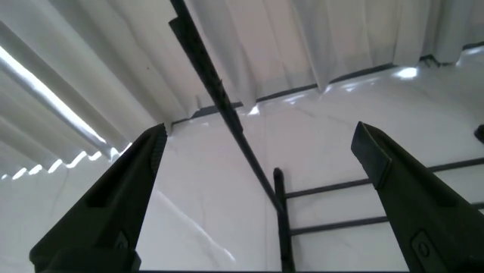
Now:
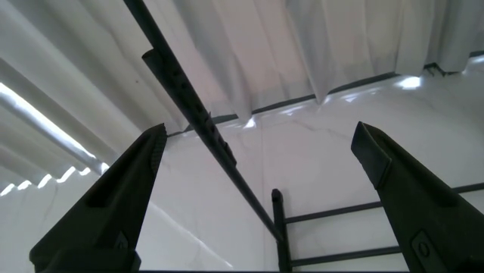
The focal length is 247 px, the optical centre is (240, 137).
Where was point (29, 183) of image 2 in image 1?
[40, 168]
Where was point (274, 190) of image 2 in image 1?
[275, 169]
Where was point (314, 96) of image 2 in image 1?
[316, 85]
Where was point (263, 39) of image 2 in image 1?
[269, 29]
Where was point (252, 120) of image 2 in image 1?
[256, 107]
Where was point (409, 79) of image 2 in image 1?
[406, 70]
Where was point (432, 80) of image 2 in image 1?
[428, 71]
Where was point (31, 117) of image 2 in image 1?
[48, 100]
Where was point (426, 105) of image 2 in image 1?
[421, 93]
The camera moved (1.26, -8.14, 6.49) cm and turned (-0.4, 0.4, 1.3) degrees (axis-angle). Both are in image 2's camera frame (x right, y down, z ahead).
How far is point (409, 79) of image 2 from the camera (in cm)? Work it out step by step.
Same point in image 1: (406, 70)
Lens distortion: small
Corrected for the turn = (406, 70) rotated by (0.4, -0.4, -1.3) degrees = (402, 65)
Shift in y = 65 − 79 = -14 px
Pixels from centre = 65 − 137 = -72 px
Depth = (focal length × move down − pixels from centre × move ahead) / shift = (247 × (-8.14) − (-72) × 6.49) / (-14) = (-2010.58 − (-467.28)) / (-14) = -1543.3 / (-14) = 110.2 cm
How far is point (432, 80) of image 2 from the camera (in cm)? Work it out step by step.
Same point in image 1: (428, 71)
Lens distortion: small
Corrected for the turn = (428, 71) rotated by (0.4, -0.4, -1.3) degrees = (424, 65)
Shift in y = 65 − 80 = -15 px
Pixels from centre = 65 − 137 = -72 px
Depth = (focal length × move down − pixels from centre × move ahead) / shift = (247 × (-8.14) − (-72) × 6.49) / (-15) = (-2010.58 − (-467.28)) / (-15) = -1543.3 / (-15) = 102.9 cm
